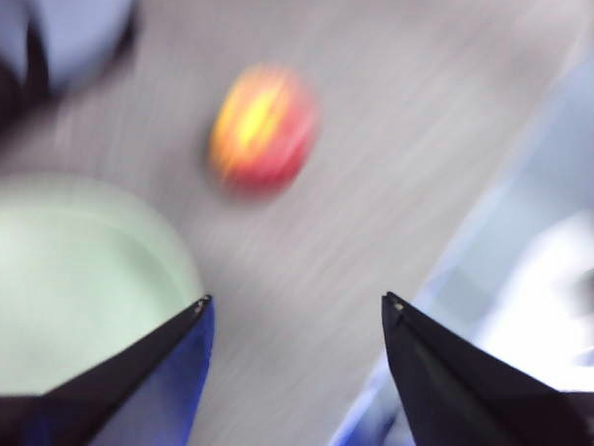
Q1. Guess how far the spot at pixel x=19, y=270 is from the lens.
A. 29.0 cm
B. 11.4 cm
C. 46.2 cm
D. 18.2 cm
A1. A

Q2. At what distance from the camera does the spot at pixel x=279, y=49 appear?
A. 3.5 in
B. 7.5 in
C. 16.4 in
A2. C

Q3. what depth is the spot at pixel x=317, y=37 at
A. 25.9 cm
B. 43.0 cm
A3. B

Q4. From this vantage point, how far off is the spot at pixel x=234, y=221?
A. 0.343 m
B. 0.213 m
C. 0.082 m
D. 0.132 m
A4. A

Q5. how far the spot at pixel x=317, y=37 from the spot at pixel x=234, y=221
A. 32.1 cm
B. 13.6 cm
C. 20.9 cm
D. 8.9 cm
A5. C

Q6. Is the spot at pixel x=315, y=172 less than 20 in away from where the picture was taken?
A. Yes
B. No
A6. A

